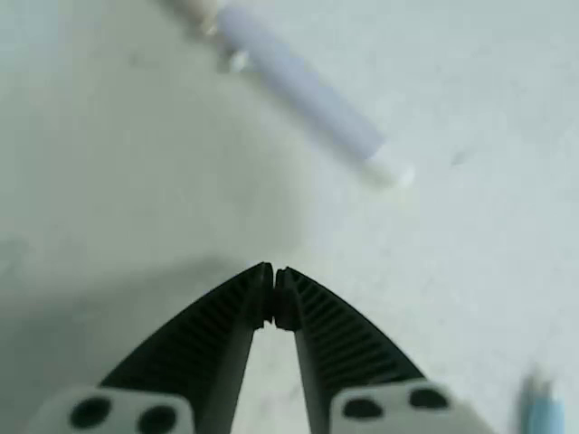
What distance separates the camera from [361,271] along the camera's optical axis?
172 millimetres

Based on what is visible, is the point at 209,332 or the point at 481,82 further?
the point at 481,82

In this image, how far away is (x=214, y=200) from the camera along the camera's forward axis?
156 millimetres

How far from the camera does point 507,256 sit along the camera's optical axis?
18.7cm

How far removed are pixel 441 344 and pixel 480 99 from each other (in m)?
0.111

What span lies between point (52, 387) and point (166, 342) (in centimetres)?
7.4

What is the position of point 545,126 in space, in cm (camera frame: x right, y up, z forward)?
(11.7, 4.3, 19.3)

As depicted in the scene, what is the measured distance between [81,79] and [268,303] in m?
0.105

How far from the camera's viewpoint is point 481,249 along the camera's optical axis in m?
0.185

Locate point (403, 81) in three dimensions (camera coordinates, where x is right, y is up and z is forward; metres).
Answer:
(0.046, 0.059, 0.178)

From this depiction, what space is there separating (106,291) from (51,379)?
36 millimetres

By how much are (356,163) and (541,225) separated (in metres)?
0.095

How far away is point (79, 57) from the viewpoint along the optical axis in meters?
0.148

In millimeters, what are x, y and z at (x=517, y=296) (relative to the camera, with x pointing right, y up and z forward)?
(100, -36, 188)

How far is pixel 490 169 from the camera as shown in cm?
18.6

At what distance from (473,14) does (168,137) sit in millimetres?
146

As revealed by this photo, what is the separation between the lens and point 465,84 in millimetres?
184

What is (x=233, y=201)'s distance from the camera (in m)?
0.158

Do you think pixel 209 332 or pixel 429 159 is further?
pixel 429 159

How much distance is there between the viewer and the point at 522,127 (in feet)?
0.624
